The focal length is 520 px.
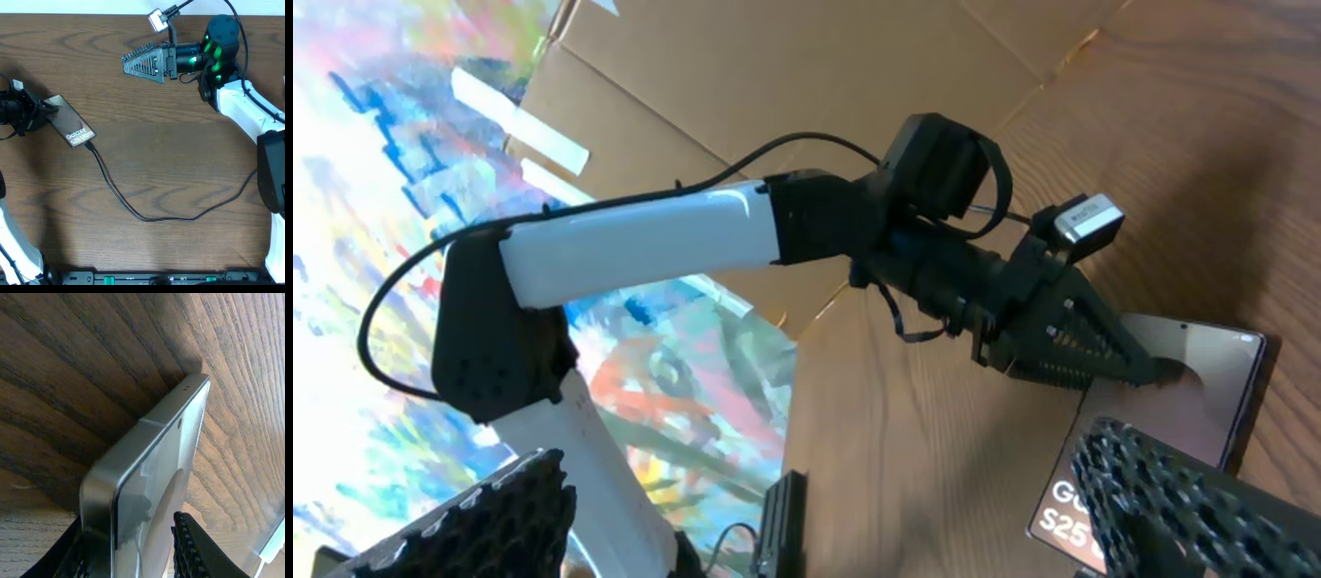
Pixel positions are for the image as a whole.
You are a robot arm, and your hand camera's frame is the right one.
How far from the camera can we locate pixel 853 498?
1.799 feet

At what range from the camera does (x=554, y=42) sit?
76.3cm

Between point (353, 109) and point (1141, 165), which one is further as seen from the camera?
point (353, 109)

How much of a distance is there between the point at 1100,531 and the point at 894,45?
2.433ft

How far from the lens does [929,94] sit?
2.465 ft

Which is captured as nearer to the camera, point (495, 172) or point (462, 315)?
point (462, 315)

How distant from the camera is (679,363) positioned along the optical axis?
3.559 feet

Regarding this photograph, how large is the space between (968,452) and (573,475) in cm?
31.8

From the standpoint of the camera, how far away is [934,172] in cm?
36.5

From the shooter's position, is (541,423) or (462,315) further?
(541,423)

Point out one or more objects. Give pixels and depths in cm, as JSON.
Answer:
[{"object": "phone", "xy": [1192, 377], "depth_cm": 31.5}]

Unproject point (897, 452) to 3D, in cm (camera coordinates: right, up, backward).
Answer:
(9.8, -16.9, -53.2)

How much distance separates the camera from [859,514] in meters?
0.53

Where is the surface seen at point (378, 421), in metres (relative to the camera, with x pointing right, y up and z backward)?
(-1.018, -0.325, -1.241)

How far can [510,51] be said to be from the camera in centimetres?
78.6

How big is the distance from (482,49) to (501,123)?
111mm

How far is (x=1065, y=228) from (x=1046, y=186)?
10.10 inches

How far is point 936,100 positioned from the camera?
0.75m
